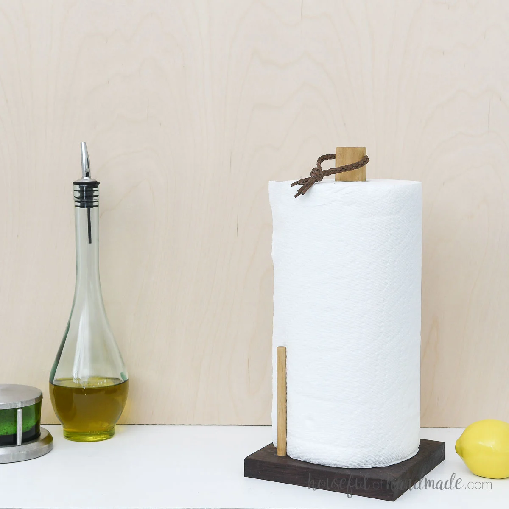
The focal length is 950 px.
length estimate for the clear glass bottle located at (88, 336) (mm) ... 330
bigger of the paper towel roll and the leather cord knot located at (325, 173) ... paper towel roll
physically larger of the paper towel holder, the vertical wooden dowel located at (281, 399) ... paper towel holder
